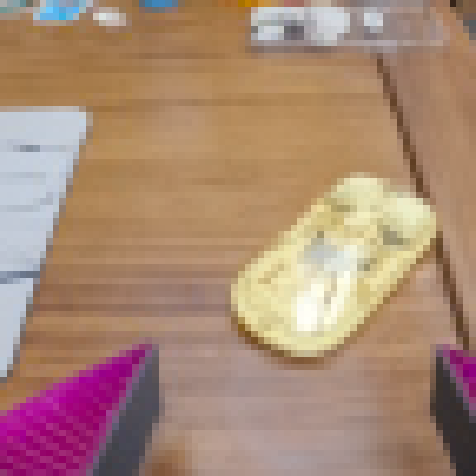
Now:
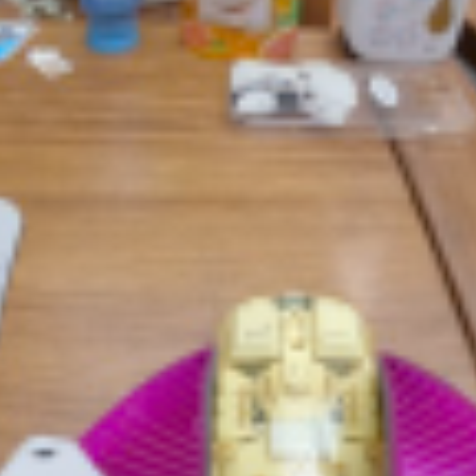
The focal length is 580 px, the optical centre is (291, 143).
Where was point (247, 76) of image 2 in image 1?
[265, 15]
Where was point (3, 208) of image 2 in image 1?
[75, 112]
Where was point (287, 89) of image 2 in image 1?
[294, 22]
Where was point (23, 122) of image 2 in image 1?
[90, 59]
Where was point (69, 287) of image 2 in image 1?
[123, 157]
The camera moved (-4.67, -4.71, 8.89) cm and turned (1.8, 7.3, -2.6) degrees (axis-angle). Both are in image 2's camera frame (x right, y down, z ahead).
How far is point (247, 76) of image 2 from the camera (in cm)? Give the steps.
In image 1: (265, 15)
Lens distortion: small
With the camera's turn undone = (265, 15) rotated by (-1.8, -7.3, 2.6) degrees = (196, 30)
Parallax in x = 196 - 247 = -51 px
Pixels from centre = 196 - 291 = -95 px
Depth = (focal length × move right - pixels from centre × move ahead) / parallax = (580 × (-4.67) - (-95) × 8.89) / (-51) = (-2708.6 - (-844.55)) / (-51) = -1864.05 / (-51) = 36.5 cm
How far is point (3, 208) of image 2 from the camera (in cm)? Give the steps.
In image 1: (75, 112)
Lens distortion: too large to triangulate
Estimated depth ≈ 25.1 cm
